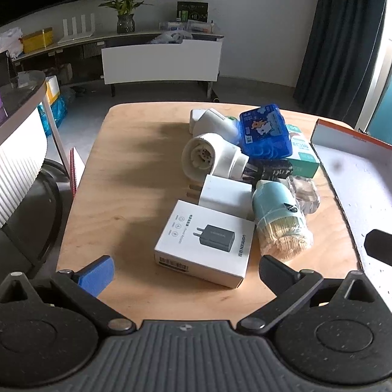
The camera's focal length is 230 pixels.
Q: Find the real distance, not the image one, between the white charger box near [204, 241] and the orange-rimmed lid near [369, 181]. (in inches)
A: roughly 13 inches
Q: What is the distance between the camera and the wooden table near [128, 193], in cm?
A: roughly 24 centimetres
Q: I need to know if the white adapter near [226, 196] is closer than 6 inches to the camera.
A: no
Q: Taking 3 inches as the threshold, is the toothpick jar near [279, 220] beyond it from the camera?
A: yes
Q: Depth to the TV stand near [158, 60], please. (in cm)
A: roughly 95 centimetres
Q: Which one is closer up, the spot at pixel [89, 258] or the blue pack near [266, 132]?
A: the spot at pixel [89, 258]
